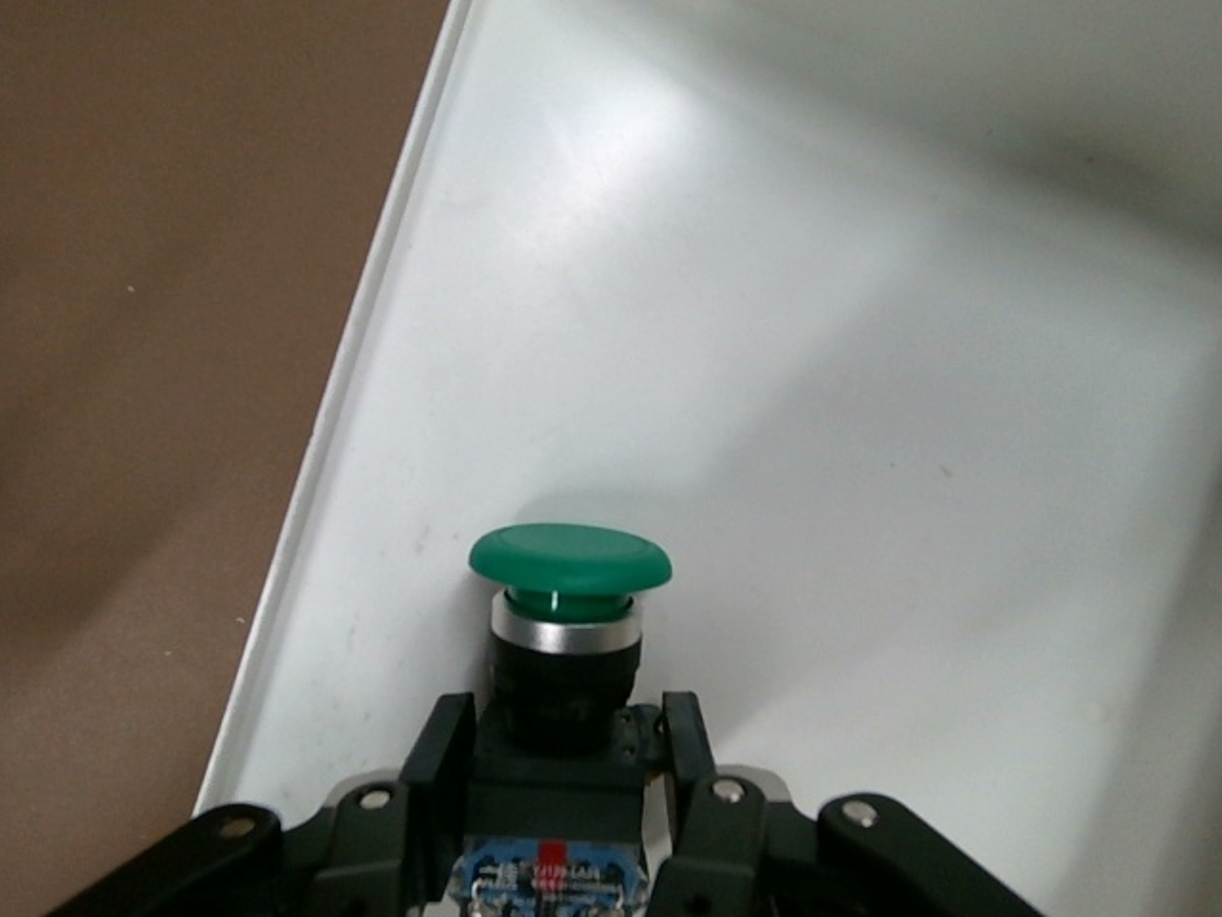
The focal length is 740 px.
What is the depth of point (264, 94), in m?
0.214
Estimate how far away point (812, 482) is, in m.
0.181
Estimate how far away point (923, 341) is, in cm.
18.2
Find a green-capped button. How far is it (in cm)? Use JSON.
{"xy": [569, 574], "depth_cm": 13.4}
